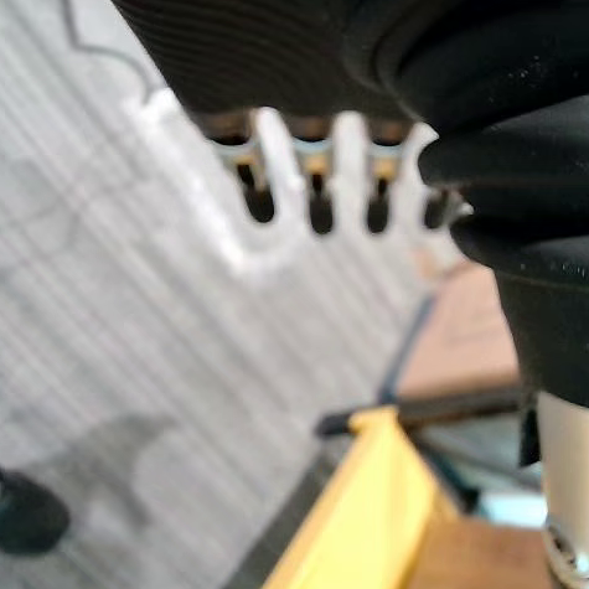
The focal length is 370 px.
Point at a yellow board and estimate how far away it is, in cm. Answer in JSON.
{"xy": [360, 538], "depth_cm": 48.9}
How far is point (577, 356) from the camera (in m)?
0.060
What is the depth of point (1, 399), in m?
0.450
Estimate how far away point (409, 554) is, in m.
0.525
